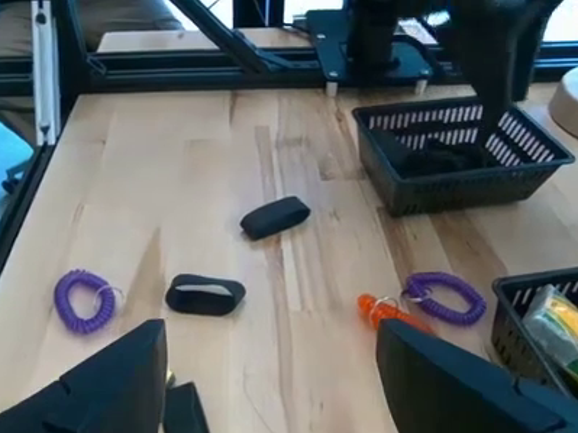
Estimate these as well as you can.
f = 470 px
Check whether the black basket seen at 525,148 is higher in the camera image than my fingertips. yes
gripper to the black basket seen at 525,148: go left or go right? right
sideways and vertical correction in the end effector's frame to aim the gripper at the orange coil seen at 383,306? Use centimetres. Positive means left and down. (-9, 10)
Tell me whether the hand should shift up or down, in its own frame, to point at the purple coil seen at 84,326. down
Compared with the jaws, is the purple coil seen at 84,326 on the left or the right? left
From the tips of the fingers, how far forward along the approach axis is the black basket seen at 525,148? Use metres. 0.33
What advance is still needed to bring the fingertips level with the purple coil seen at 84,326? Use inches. 8
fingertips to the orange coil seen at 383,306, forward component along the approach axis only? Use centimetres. 21
